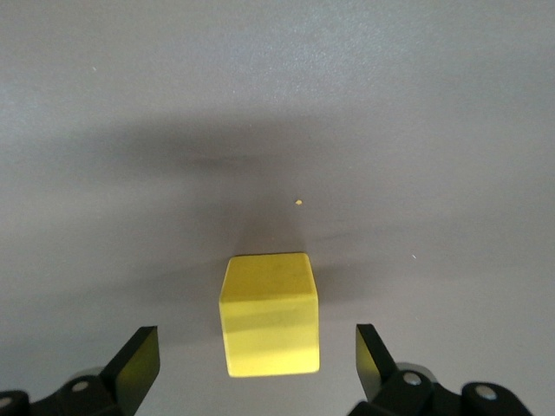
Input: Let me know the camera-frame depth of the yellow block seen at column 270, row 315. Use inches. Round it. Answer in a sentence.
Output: In this image, the depth of the yellow block seen at column 270, row 315 is roughly 7 in.
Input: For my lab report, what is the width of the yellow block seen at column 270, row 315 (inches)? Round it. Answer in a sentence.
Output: The yellow block seen at column 270, row 315 measures 2 in across.
